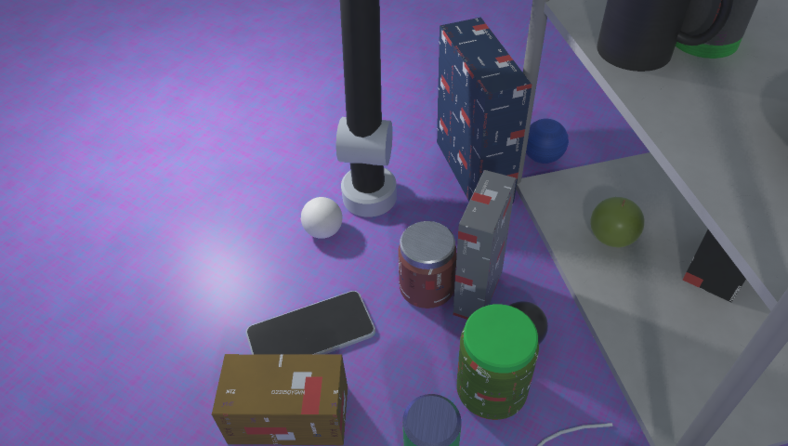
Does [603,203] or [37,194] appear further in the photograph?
[37,194]

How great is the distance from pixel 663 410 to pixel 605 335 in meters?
0.104

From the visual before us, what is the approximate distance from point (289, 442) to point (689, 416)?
43.5cm

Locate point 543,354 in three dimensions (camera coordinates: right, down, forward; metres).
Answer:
(0.177, 0.156, 0.778)

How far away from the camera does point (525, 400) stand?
72.7 cm

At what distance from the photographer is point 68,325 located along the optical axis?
827 mm

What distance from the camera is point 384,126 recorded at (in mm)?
848

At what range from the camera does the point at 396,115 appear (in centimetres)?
108.2

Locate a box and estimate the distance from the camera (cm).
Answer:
(282, 400), 66.9 cm

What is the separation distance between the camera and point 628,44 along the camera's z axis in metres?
0.627

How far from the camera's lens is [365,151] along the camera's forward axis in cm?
84.9

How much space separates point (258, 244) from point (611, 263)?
1.556ft

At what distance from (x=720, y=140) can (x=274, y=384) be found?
1.600 feet

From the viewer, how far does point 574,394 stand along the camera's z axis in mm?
743

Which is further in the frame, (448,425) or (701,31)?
(701,31)

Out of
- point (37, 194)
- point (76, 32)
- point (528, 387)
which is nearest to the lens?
point (528, 387)

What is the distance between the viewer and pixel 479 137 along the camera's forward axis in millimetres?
836

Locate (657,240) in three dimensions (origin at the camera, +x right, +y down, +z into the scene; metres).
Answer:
(0.352, 0.023, 0.874)
